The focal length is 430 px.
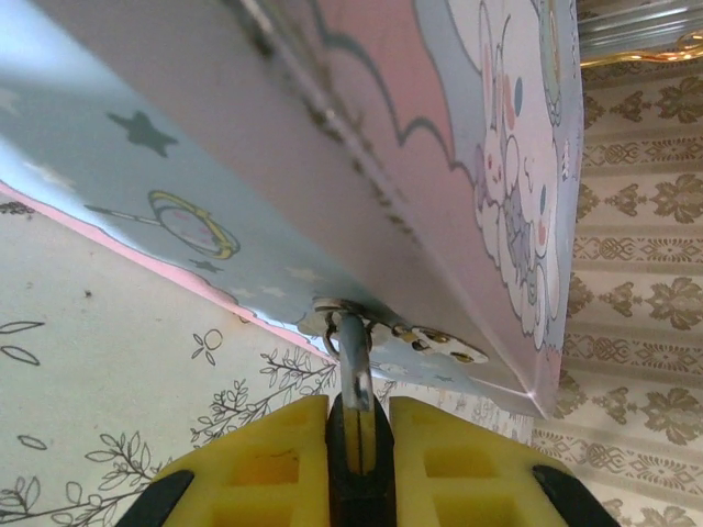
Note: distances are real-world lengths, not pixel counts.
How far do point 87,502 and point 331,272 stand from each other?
7.6cm

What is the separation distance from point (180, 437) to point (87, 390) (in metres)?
0.029

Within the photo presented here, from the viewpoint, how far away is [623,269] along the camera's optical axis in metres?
0.583

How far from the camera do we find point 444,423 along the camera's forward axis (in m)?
0.078

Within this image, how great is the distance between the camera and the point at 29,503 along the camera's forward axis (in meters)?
0.080

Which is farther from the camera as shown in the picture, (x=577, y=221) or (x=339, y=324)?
(x=577, y=221)

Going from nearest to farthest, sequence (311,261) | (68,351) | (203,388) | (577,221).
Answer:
(311,261), (68,351), (203,388), (577,221)

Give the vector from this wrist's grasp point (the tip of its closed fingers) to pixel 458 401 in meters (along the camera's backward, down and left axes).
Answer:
(-0.200, 0.060, -0.069)

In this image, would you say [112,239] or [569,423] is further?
[569,423]

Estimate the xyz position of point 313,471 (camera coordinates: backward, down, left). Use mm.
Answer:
(-64, 31, 6)

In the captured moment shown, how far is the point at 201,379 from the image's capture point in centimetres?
11.2

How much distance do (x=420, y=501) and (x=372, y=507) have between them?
17mm

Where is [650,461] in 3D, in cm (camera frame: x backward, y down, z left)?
(-52.6, 24.6, -36.7)

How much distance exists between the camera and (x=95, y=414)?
0.294 ft

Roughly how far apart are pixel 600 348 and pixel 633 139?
0.302 m

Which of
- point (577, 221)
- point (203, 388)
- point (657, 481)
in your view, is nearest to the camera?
point (203, 388)

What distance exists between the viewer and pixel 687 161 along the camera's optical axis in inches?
22.38

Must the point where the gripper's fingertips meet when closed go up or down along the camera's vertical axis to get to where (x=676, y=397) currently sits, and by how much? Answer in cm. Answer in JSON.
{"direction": "down", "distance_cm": 13.2}

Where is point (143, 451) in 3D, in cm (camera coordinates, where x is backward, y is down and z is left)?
(-9.9, 4.4, 5.0)

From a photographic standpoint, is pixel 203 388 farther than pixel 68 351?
Yes

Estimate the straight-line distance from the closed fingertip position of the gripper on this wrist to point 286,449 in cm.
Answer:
2.6

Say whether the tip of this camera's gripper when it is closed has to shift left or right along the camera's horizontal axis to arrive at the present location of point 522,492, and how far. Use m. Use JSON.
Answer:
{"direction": "right", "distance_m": 0.021}

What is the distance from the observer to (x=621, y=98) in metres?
0.628

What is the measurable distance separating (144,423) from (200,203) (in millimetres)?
70

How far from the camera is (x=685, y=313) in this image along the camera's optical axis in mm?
537

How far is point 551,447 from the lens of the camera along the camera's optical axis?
0.586 meters

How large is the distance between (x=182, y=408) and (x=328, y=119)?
0.316 feet
